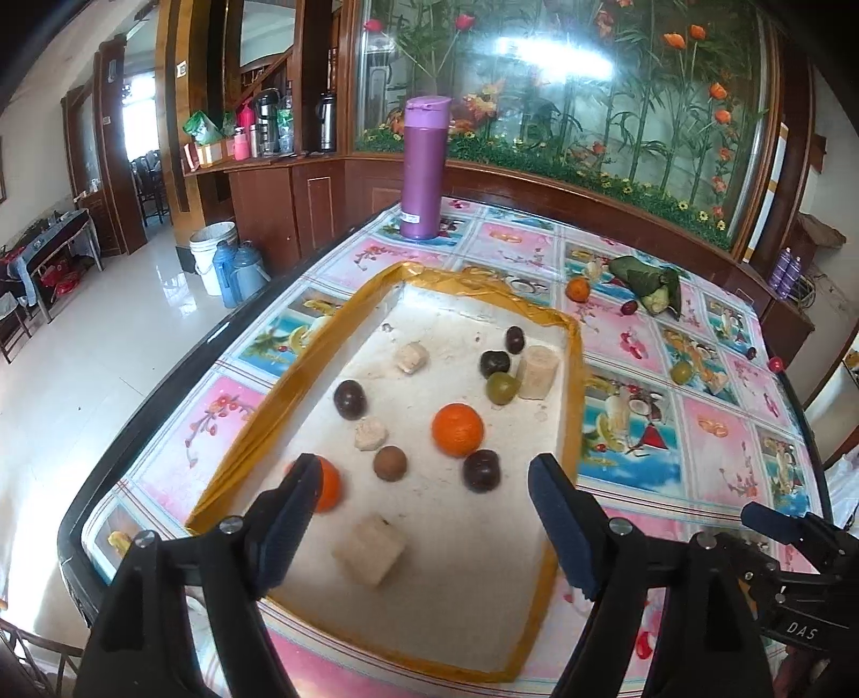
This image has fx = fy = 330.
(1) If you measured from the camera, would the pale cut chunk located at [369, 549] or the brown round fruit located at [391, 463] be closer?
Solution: the pale cut chunk
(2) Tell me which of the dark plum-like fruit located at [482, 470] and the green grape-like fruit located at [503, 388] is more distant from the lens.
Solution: the green grape-like fruit
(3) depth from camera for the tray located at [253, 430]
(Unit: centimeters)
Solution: about 17.6 centimeters
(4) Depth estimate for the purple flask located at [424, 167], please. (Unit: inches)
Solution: about 15.7 inches
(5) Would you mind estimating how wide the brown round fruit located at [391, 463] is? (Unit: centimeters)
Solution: about 2.2 centimeters
